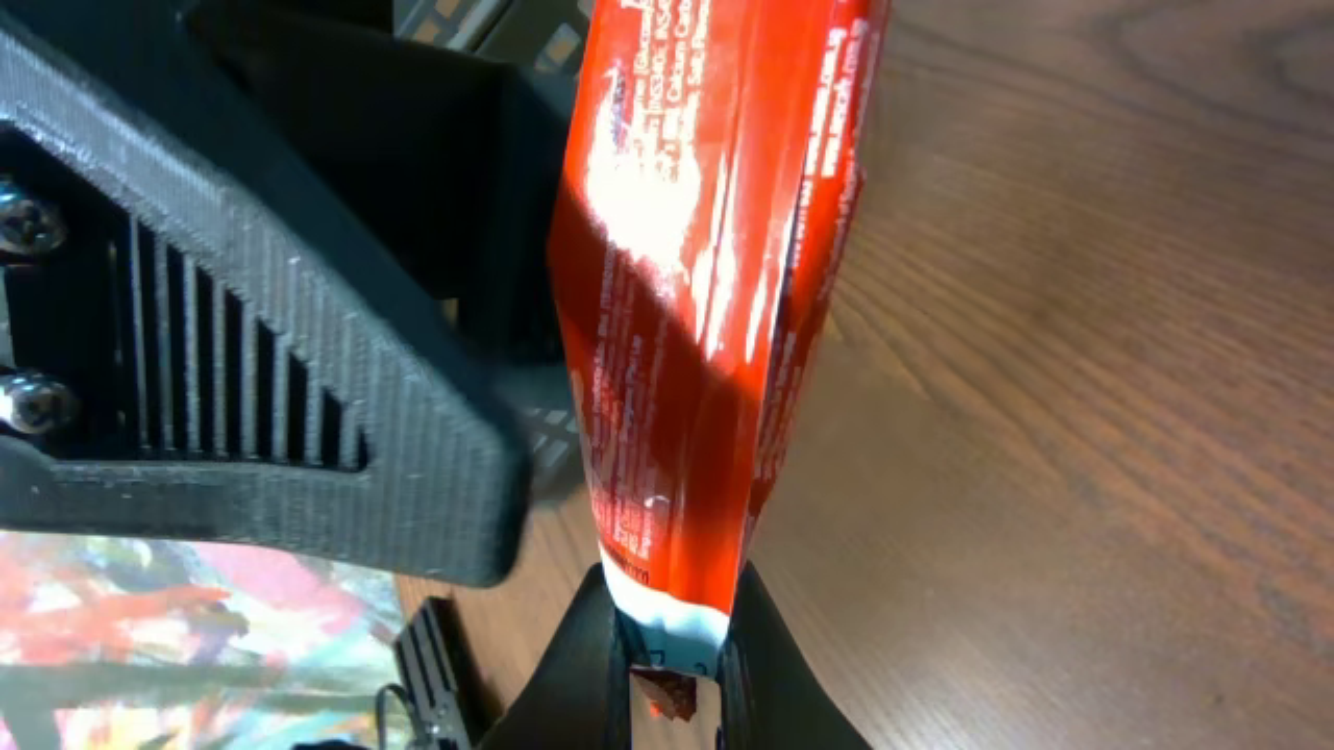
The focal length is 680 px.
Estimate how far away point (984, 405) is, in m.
0.370
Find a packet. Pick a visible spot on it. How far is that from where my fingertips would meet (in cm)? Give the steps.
Where the fingertips would meet: at (659, 620), depth ~ 9.5 cm
Packet: at (705, 201), depth ~ 6.3 cm
Ahead = object depth - fingertip depth = 6.3 - 9.5 = -3.2 cm
Right of the fingertips ~ 0.4 cm
Down from the fingertips ~ -5.1 cm
Straight-line distance = sqrt(ahead**2 + right**2 + down**2) = sqrt((-3.2)**2 + 0.4**2 + (-5.1)**2) = 6.0 cm
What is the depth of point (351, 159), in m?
0.108
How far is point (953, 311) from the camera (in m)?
0.404
